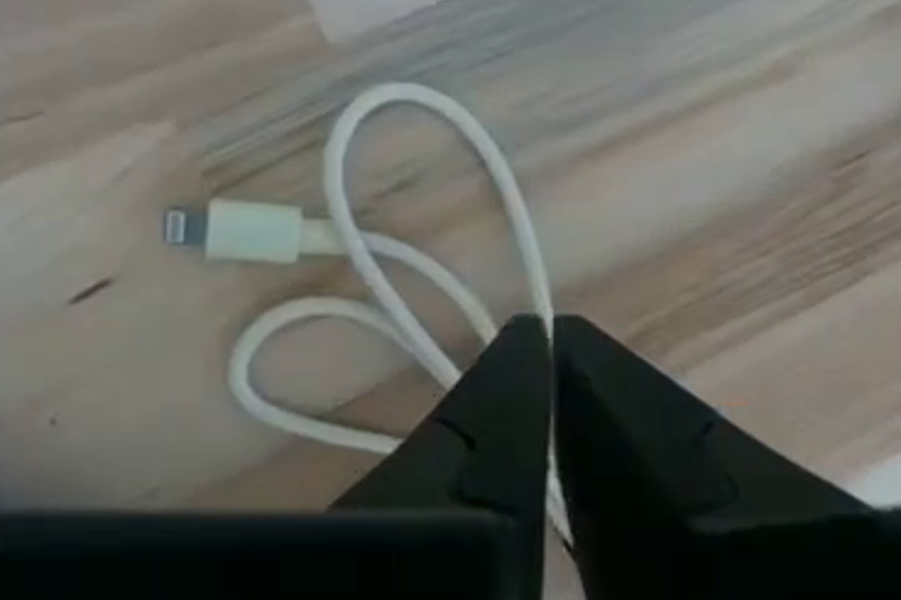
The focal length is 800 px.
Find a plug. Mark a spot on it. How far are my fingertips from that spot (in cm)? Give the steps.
Where the fingertips would meet: pixel (553, 356), depth ≈ 11.0 cm
Plug: pixel (243, 231), depth ≈ 13.6 cm
Forward = object depth - fingertip depth = 13.6 - 11.0 = 2.6 cm
Right of the fingertips ≈ -5.1 cm
Down from the fingertips ≈ -1.7 cm
Total distance = sqrt(forward^2 + right^2 + down^2) = sqrt(2.6^2 + (-5.1)^2 + (-1.7)^2) = 6.0 cm
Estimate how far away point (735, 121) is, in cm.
15.9
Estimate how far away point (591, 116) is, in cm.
15.1
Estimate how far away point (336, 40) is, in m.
0.14
